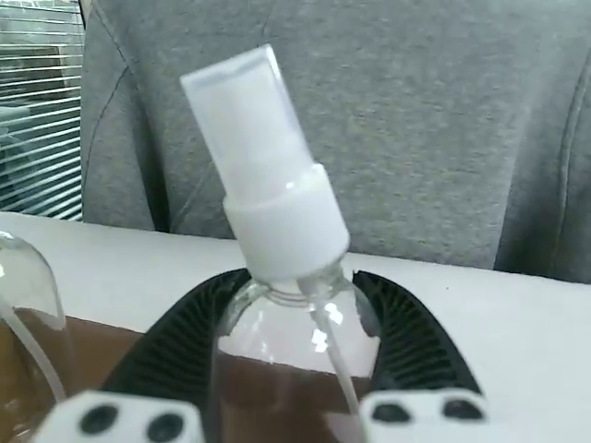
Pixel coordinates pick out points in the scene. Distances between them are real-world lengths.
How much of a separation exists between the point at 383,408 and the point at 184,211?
33.4 centimetres

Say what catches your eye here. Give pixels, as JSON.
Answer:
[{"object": "clear bottle", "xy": [282, 350]}]

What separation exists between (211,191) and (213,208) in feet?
0.05

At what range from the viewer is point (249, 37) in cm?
29.5

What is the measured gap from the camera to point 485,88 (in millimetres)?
277

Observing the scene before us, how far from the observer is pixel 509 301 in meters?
0.26

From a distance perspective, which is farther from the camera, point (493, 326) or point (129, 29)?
point (129, 29)

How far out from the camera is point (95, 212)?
37.8 cm

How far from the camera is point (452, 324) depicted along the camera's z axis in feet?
0.78

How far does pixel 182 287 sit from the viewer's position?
0.881 feet

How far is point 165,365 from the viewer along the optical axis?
8.9cm

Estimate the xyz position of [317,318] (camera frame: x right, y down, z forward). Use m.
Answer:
(0.003, 0.024, 0.104)

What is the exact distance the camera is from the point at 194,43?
0.31 meters

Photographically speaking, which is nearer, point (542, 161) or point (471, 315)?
point (471, 315)

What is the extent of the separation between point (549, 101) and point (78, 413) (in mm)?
337

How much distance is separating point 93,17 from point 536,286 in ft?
1.25

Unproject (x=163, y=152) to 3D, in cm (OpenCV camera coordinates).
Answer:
(-12.1, -6.0, 36.2)
